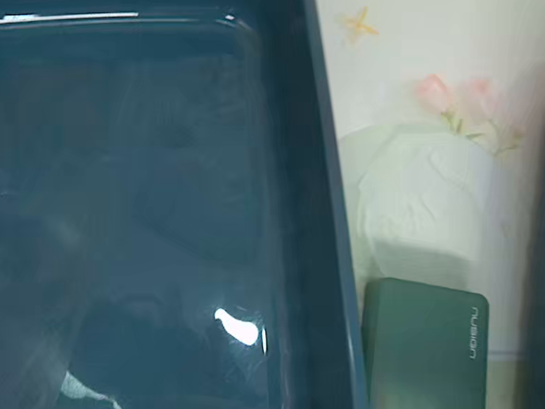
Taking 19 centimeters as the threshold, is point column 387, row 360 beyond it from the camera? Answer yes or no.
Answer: Yes.
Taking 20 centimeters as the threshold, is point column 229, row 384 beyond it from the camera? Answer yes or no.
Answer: Yes.
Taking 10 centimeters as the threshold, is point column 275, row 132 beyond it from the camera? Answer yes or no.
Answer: Yes.
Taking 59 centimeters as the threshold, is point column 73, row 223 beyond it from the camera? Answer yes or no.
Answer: No.
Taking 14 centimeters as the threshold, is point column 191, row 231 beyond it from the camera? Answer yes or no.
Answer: Yes.
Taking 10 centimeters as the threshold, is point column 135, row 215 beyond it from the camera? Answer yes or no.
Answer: Yes.
